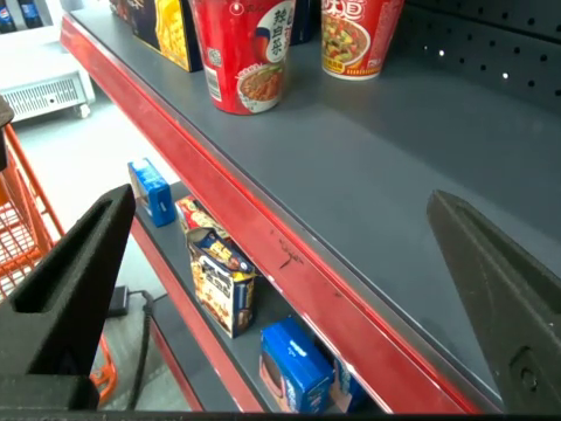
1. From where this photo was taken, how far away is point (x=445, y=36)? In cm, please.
43.1 cm.
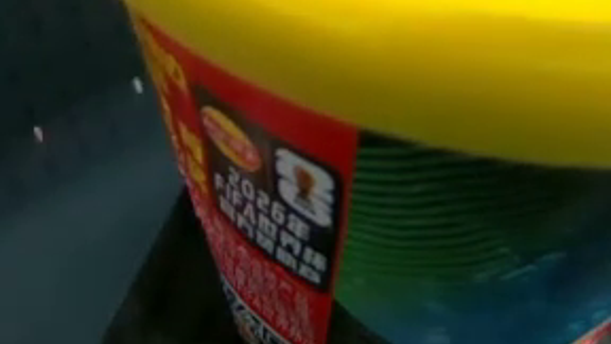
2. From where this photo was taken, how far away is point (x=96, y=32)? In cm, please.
44.3 cm.
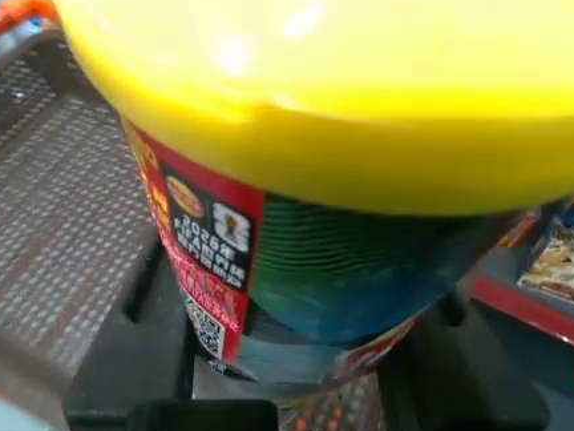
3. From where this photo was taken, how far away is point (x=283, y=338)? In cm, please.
6.8 cm.
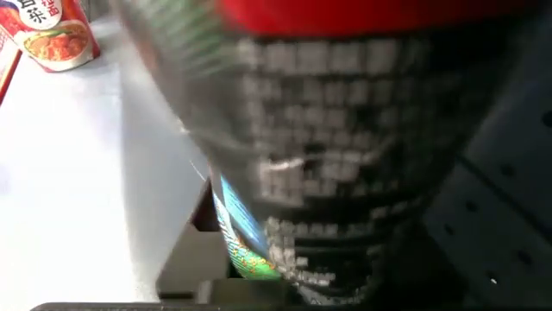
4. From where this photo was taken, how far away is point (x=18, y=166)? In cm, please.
23.7 cm.
